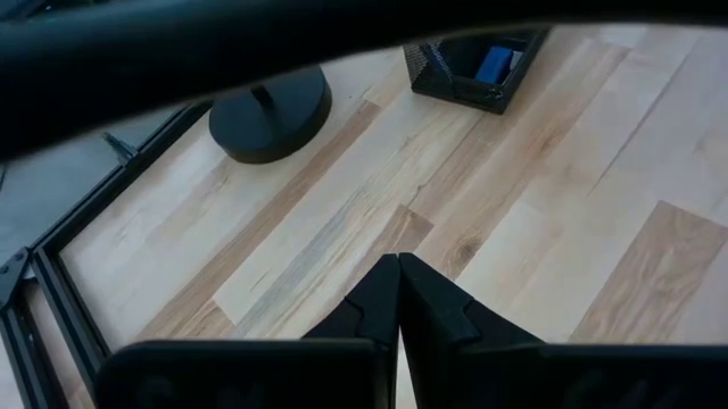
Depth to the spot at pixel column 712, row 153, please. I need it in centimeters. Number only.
29
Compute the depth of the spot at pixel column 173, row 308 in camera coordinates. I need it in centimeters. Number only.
36
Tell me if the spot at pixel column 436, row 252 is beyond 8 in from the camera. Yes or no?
yes
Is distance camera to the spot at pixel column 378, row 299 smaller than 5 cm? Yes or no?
no
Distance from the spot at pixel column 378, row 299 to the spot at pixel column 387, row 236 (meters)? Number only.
0.26
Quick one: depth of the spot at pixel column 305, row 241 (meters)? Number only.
0.36
